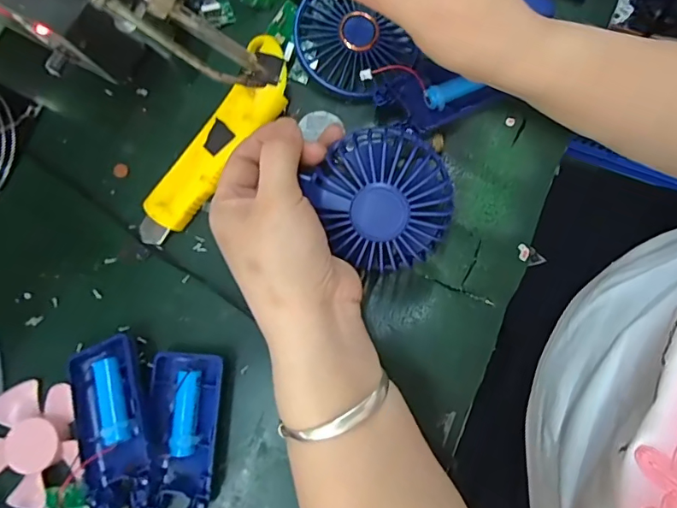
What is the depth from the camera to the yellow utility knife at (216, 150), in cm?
32.3
